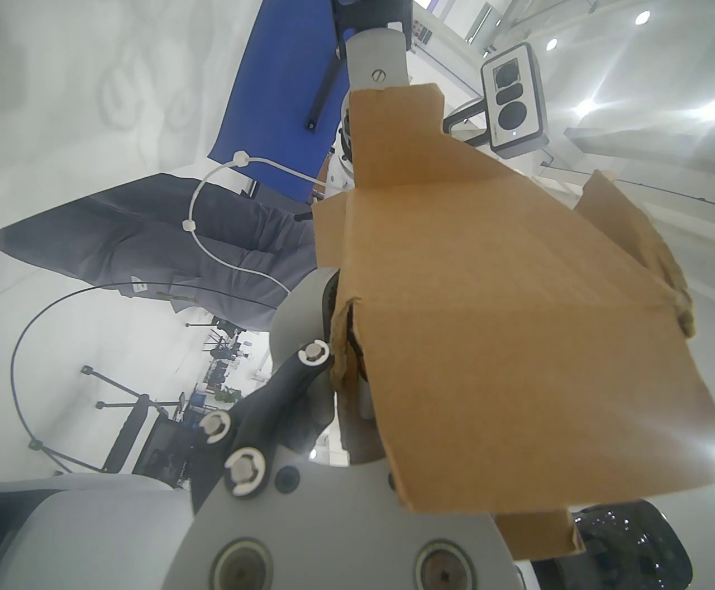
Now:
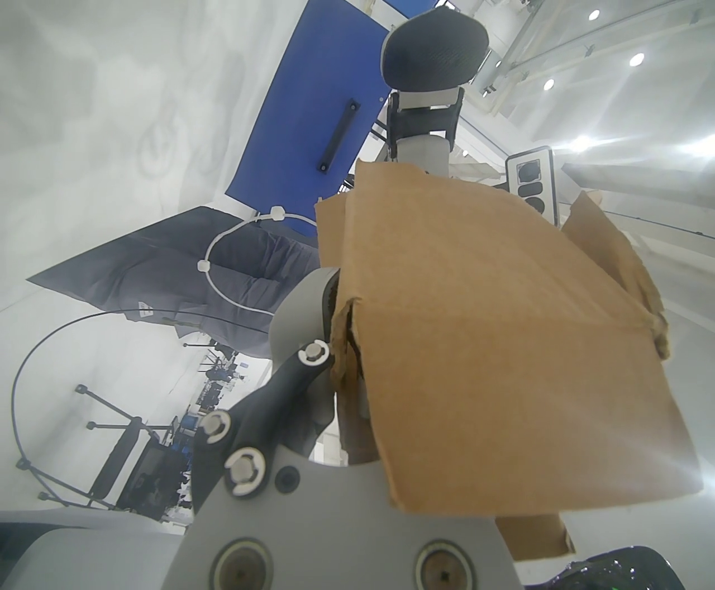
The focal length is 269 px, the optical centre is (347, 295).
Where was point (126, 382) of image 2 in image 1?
[131, 362]
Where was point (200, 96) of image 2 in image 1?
[167, 41]
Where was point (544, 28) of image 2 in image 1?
out of view
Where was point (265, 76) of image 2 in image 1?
[241, 25]
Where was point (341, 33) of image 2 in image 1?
out of view
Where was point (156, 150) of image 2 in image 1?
[122, 98]
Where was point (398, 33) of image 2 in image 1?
out of view
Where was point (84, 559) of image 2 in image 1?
[83, 520]
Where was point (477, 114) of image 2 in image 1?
[478, 76]
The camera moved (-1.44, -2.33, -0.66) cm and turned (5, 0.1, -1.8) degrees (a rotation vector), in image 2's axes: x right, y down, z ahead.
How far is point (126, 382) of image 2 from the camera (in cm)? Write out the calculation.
In image 1: (131, 362)
Lens distortion: too large to triangulate
Depth ≈ 216.8 cm
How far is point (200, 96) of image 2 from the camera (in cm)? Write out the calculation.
In image 1: (167, 41)
Lens distortion: too large to triangulate
Depth ≈ 24.4 cm
